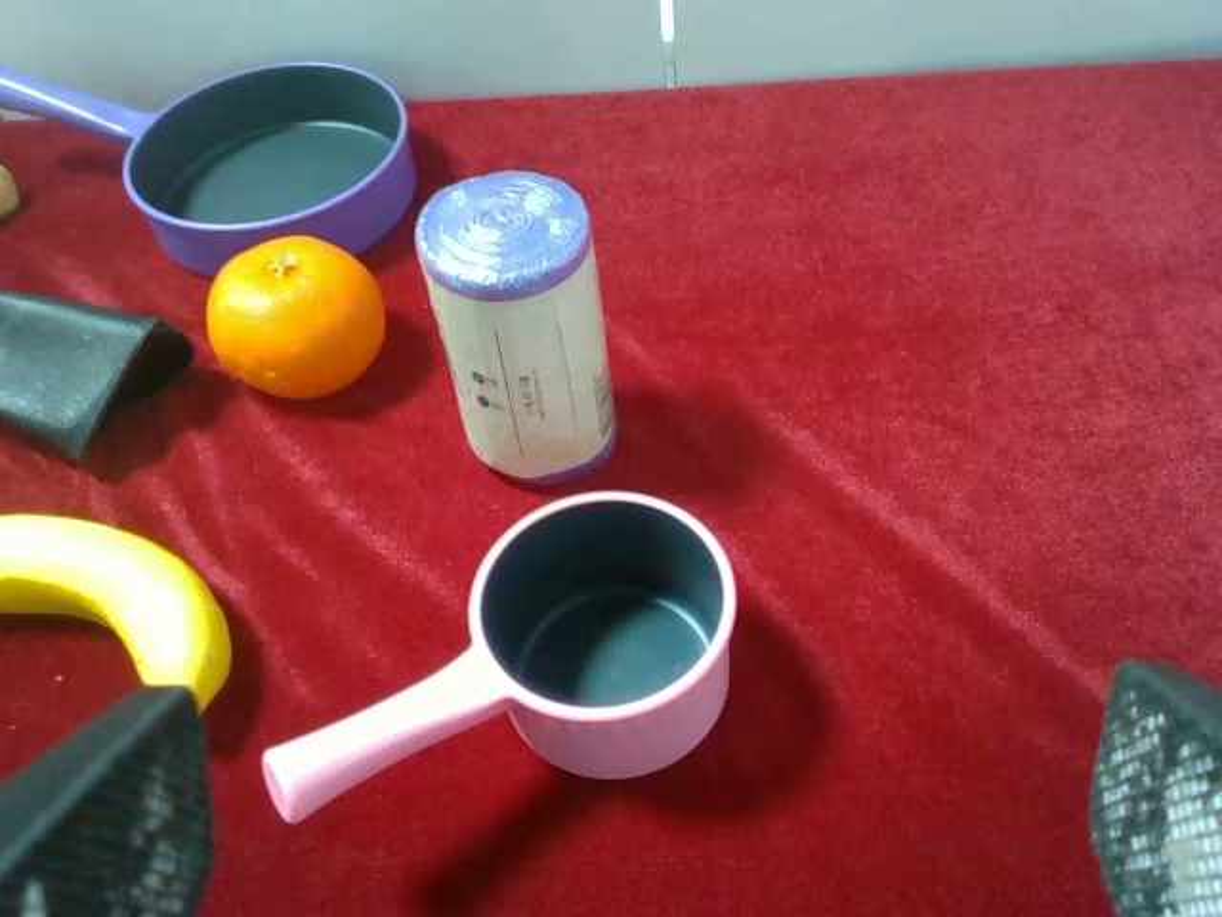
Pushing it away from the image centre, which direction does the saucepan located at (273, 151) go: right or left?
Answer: left
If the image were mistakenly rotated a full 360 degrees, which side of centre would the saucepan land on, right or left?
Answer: left
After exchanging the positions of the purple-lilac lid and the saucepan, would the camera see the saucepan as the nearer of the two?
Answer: yes
